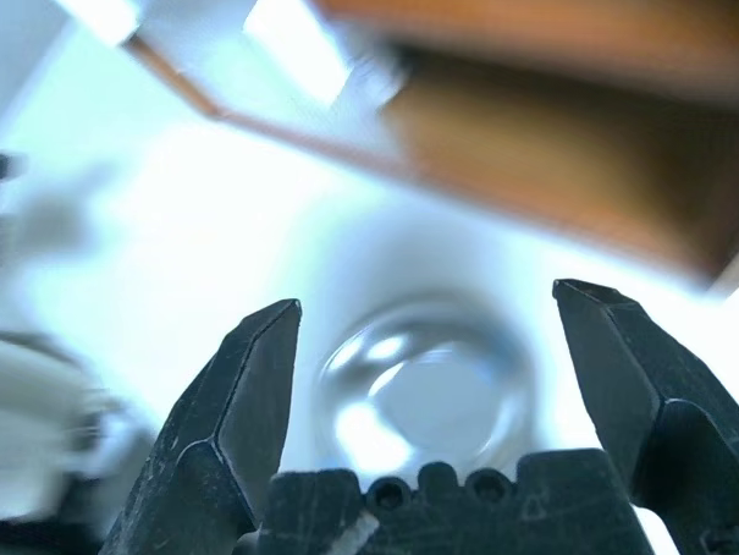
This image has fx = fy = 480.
Work out how far the point at [522, 251] is from the camera's viewpoint.
Options: 91.1 centimetres | 51.3 centimetres | 28.9 centimetres
28.9 centimetres
I need the actual distance from the point at [669, 455] to the point at [522, 251], not the on-screen one.
Options: 22.8 centimetres | 11.4 centimetres
22.8 centimetres
how far past the point at [232, 432] is the point at [582, 302], depth-wise
Options: 9.0 centimetres | 16.5 centimetres | 4.9 centimetres | 2.7 centimetres
2.7 centimetres
Please estimate how far the point at [225, 223] lies from the point at [582, 302].
Options: 49.9 centimetres | 35.3 centimetres | 70.5 centimetres
35.3 centimetres
Along the viewing direction, how far away is the point at [669, 455]?
Options: 11.0 centimetres | 7.0 centimetres
7.0 centimetres
The point at [237, 444] — depth?
Options: 7.1 centimetres | 5.1 centimetres
7.1 centimetres
Camera distance of the point at [225, 223]?
Options: 40.6 centimetres | 20.9 centimetres
40.6 centimetres
